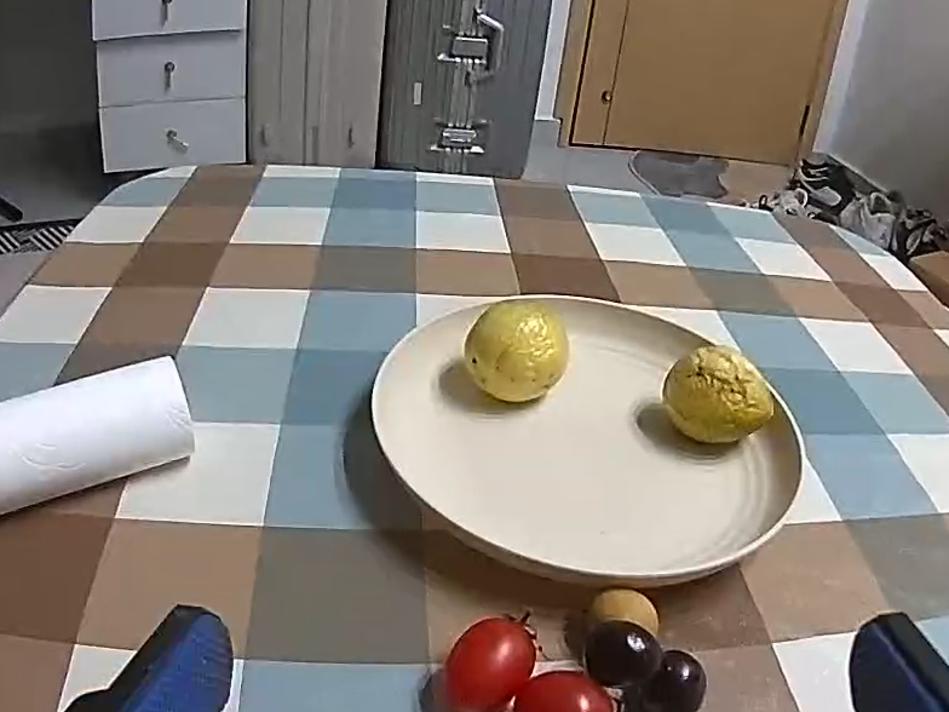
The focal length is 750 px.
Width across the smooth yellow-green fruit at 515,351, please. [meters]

0.049m

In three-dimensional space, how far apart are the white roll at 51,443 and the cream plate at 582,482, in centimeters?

23.0cm

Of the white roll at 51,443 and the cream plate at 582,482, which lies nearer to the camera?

the white roll

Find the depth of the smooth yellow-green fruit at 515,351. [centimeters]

34.5cm

